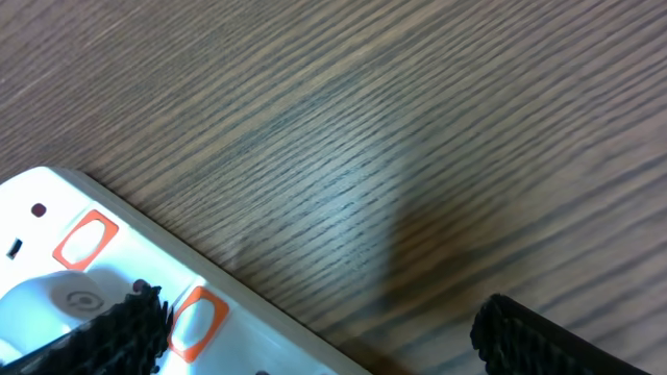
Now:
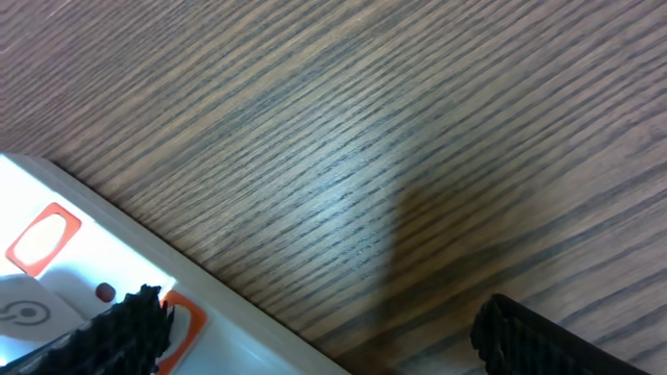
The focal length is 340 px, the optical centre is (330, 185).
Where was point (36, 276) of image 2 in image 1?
[83, 272]
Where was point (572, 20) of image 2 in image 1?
[538, 59]
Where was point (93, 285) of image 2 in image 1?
[130, 281]
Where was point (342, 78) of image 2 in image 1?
[345, 104]
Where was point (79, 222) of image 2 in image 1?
[117, 227]
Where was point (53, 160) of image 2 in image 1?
[87, 172]
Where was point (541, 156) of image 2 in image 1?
[514, 173]
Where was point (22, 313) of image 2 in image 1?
[81, 300]
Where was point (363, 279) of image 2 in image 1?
[363, 278]
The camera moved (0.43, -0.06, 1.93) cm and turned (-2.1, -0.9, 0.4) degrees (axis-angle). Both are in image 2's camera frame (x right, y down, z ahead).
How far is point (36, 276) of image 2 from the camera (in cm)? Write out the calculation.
Same point in image 1: (83, 272)
Lens distortion: small
Without the rotation = (83, 272) rotated by (2.1, 0.9, -0.4) degrees = (94, 260)
Parallax in x = 94 - 36 = 58 px
Pixels from centre = 94 - 330 = -236 px
Depth = (focal length · move right - pixels from centre · move ahead) / parallax = (340 · 0.43 - (-236) · 1.93) / 58 = (146.2 - (-455.48)) / 58 = 601.68 / 58 = 10.4 cm
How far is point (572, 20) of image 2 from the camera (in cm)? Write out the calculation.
Same point in image 1: (538, 59)
Lens distortion: small
Without the rotation = (538, 59) rotated by (2.1, 0.9, -0.4) degrees = (548, 42)
Parallax in x = 548 - 572 = -24 px
Pixels from centre = 548 - 330 = 218 px
Depth = (focal length · move right - pixels from centre · move ahead) / parallax = (340 · 0.43 - 218 · 1.93) / (-24) = (146.2 - 420.74) / (-24) = -274.54 / (-24) = 11.4 cm
